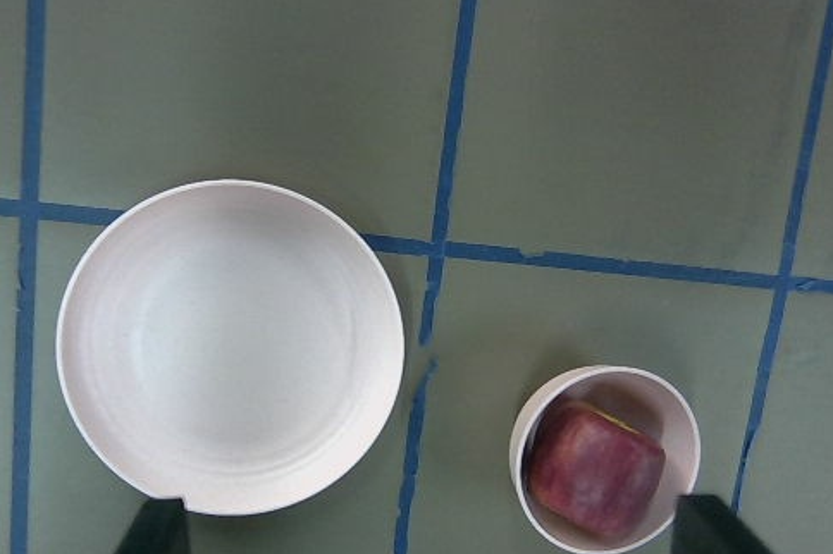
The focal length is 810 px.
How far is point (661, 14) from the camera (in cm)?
49.9
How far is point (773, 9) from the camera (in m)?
0.510
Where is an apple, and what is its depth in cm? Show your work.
Location: (594, 470)
Endpoints: (536, 440), (650, 500)
Apparent span = √((650 - 536)² + (500 - 440)²) = 129 px
True span ≈ 7.8 cm
Distance from the camera = focal length · true span / apparent span = 810 · 7.8 / 129 = 49.0 cm
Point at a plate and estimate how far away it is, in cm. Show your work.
Location: (231, 346)
Endpoints: (57, 346), (403, 346)
Apparent span = 403 - 57 = 346 px
True span ≈ 19.7 cm
Distance from the camera = focal length · true span / apparent span = 810 · 19.7 / 346 = 46.1 cm
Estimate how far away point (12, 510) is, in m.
0.488
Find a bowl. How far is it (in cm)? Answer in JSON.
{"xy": [634, 394], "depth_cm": 51.9}
